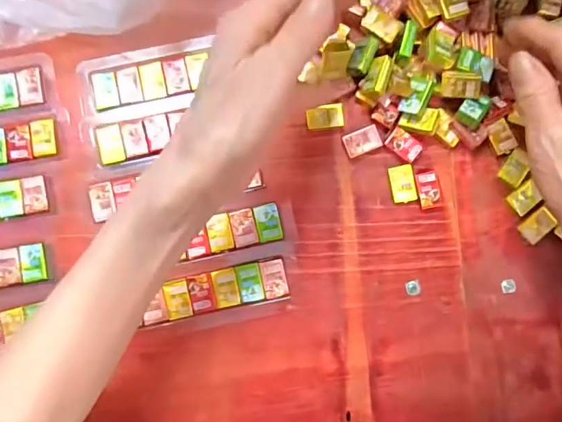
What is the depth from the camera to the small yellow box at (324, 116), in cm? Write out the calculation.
Edges: (305, 119), (344, 115)
True size across the line of sight ≈ 2.8 cm
Size in pixels = √((344 − 305)² + (119 − 115)²) = 39 px
Focal length ≈ 430 px
Depth = focal length × true size ÷ size in pixels = 430 × 2.8 ÷ 39 = 30.9 cm
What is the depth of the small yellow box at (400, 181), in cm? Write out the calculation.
Edges: (399, 165), (406, 203)
True size across the line of sight ≈ 2.8 cm
Size in pixels = √((406 − 399)² + (203 − 165)²) = 39 px
Depth = focal length × true size ÷ size in pixels = 430 × 2.8 ÷ 39 = 30.9 cm
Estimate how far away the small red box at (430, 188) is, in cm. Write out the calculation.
Edges: (425, 171), (432, 208)
True size across the line of sight ≈ 2.7 cm
Size in pixels = √((432 − 425)² + (208 − 171)²) = 38 px
Depth = focal length × true size ÷ size in pixels = 430 × 2.7 ÷ 38 = 30.6 cm
